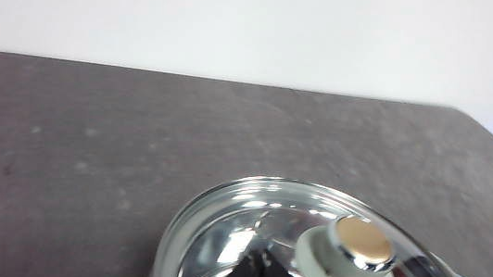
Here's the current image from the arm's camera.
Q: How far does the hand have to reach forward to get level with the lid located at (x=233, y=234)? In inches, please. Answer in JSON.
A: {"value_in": 7.5}
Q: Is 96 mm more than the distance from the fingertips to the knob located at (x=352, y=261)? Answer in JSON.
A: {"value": false}
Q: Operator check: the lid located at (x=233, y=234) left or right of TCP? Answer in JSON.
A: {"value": "left"}
